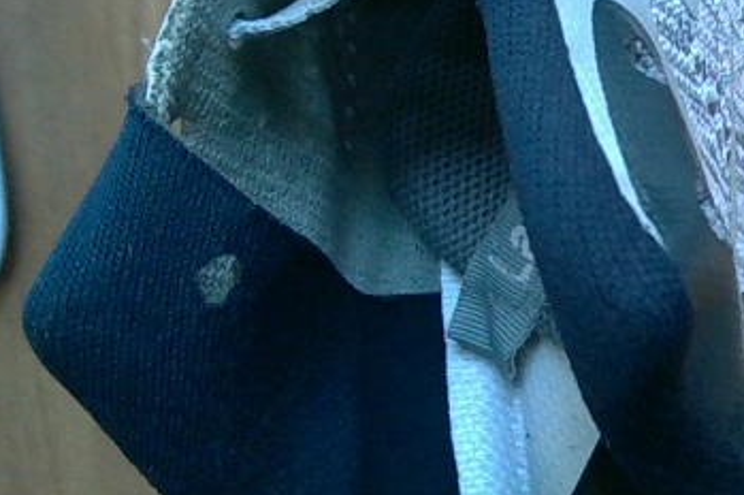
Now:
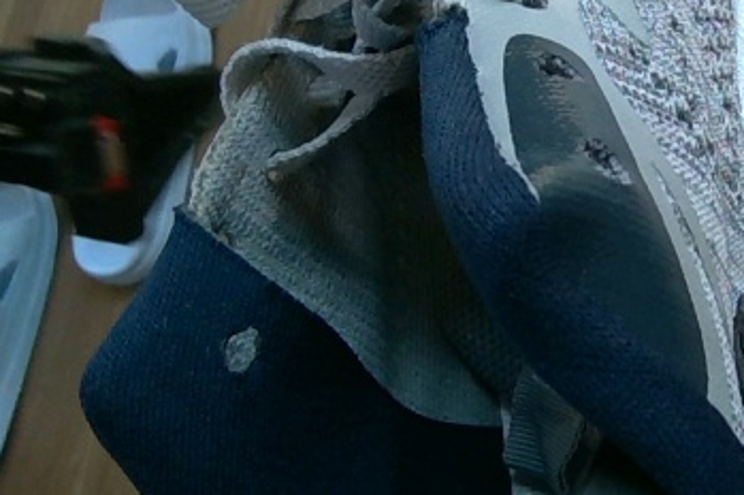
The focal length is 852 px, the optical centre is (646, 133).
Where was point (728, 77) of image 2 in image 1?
moved
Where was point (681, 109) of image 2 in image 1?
moved
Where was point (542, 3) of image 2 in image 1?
moved
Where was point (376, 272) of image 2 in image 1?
moved
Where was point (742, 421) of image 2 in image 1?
on the gripper
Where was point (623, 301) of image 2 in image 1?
on the gripper
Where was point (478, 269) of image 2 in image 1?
on the gripper
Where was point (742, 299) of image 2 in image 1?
on the gripper
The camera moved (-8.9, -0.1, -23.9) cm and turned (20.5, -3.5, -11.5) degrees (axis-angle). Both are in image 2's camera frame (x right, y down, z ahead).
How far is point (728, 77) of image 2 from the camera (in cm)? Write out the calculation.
Same point in image 1: it moved, so can't triangulate
Depth: about 12.8 cm
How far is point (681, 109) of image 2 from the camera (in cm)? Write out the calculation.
Same point in image 1: it moved, so can't triangulate
Depth: about 10.3 cm
